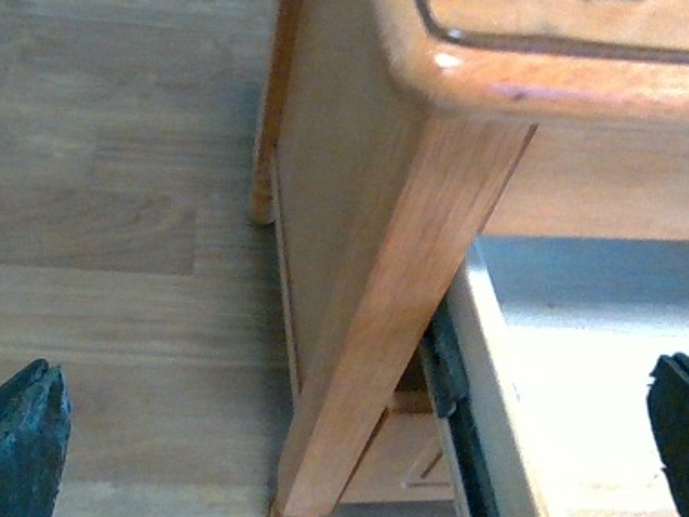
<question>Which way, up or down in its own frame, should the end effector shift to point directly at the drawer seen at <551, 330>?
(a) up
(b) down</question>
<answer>b</answer>
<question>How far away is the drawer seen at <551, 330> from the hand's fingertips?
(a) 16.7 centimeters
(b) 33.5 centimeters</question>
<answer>b</answer>
